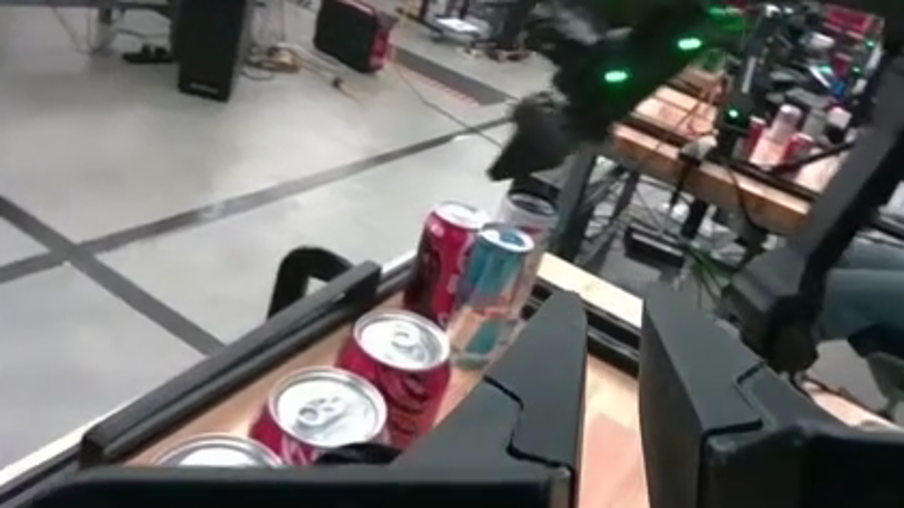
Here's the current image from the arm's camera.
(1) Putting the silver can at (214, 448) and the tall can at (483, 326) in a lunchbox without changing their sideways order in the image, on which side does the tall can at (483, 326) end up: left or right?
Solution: right
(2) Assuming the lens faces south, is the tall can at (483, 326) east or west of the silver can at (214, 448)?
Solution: west
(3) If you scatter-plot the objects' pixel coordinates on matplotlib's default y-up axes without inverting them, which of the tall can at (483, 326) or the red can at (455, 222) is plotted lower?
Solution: the red can
